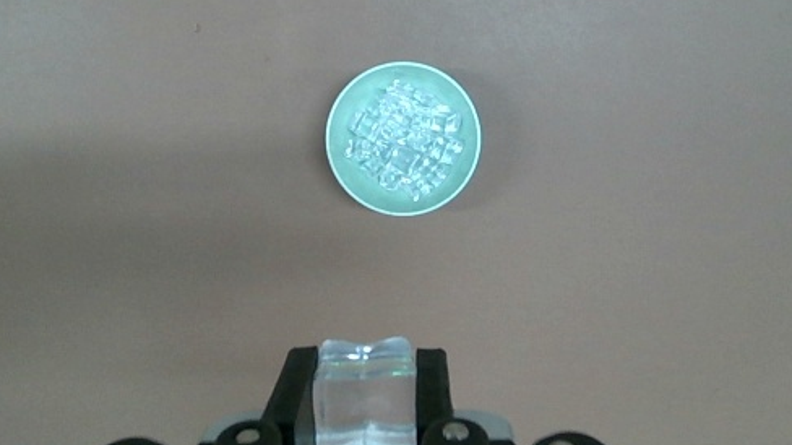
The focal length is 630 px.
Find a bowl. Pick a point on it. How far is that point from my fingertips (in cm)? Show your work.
Where the fingertips would meet: pixel (366, 382), depth ≈ 16.4 cm
Bowl: pixel (348, 172), depth ≈ 57.1 cm
Ahead = object depth - fingertip depth = 57.1 - 16.4 = 40.7 cm
Right of the fingertips ≈ -4.3 cm
Down from the fingertips ≈ -4.2 cm
Distance = sqrt(ahead^2 + right^2 + down^2) = sqrt(40.7^2 + (-4.3)^2 + (-4.2)^2) = 41.1 cm
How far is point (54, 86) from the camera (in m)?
0.593
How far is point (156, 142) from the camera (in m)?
0.599
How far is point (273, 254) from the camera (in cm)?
61.2
